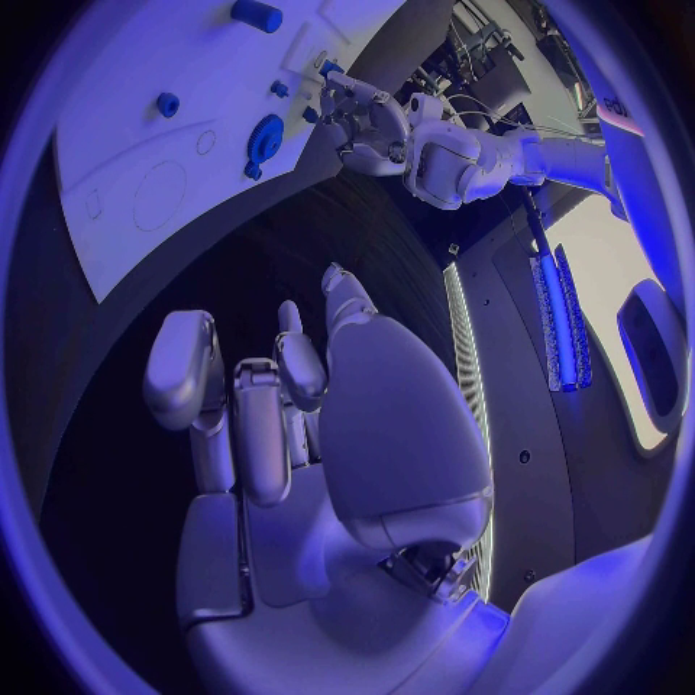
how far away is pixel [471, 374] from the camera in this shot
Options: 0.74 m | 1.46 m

1.46 m

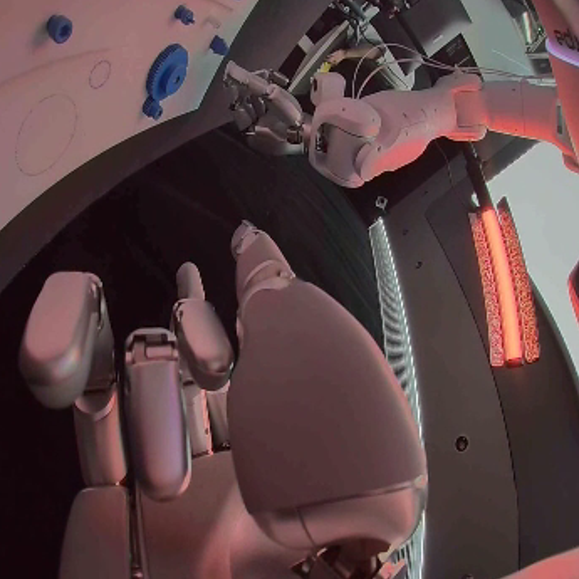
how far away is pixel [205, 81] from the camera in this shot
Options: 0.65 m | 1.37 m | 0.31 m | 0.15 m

0.31 m

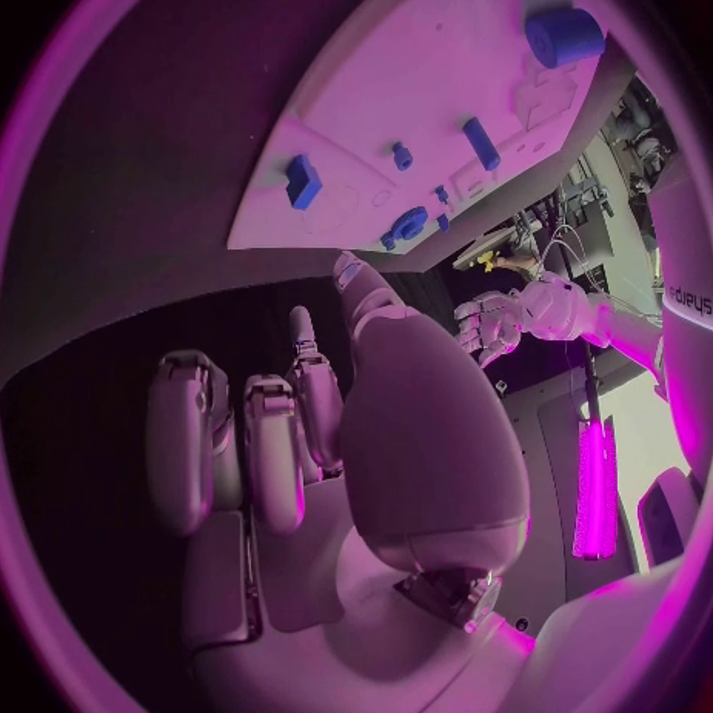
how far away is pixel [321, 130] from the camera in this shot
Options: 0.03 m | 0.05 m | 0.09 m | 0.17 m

0.09 m

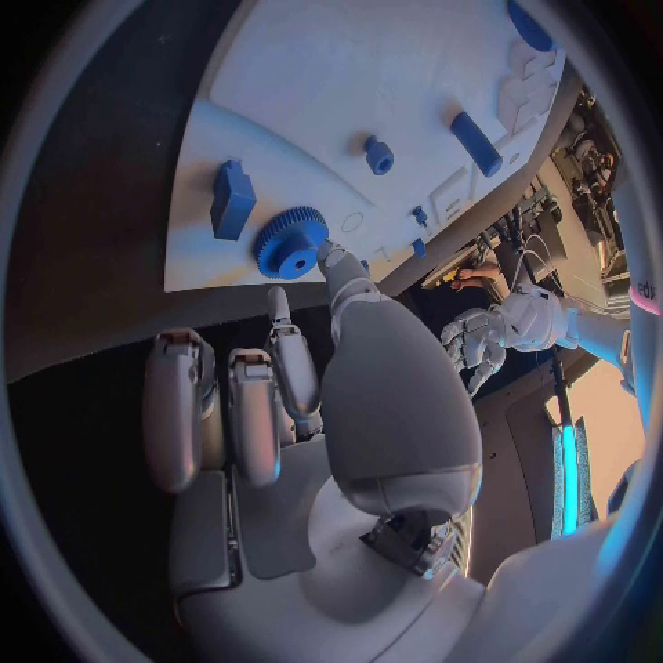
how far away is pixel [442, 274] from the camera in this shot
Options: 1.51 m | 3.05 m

1.51 m

